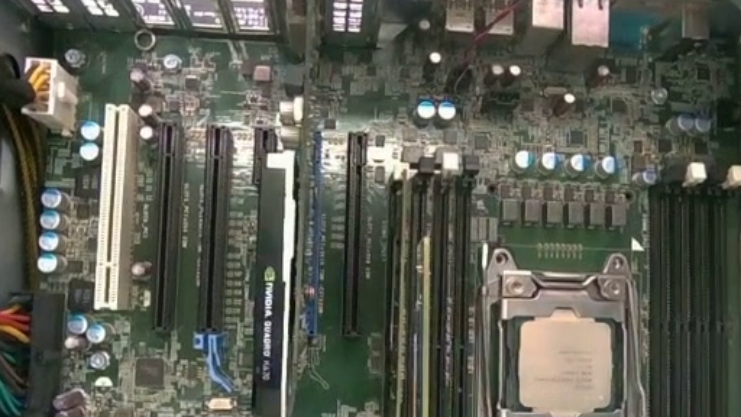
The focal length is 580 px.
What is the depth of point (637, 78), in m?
0.28
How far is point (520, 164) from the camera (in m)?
0.26
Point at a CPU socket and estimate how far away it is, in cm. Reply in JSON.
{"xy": [562, 368], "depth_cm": 25.6}
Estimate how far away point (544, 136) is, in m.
0.27
